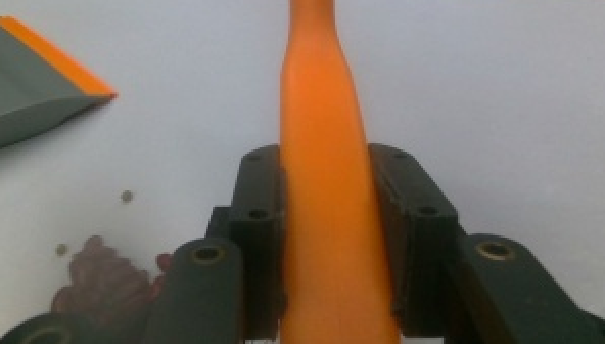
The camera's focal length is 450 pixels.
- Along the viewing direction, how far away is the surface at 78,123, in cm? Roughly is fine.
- 26 cm.
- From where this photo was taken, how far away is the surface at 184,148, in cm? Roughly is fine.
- 24 cm.
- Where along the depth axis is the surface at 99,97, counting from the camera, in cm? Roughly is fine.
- 27 cm.
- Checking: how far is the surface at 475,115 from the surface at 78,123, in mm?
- 230 mm.
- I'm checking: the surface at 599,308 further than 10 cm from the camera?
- Yes.
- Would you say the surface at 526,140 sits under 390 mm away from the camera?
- Yes.
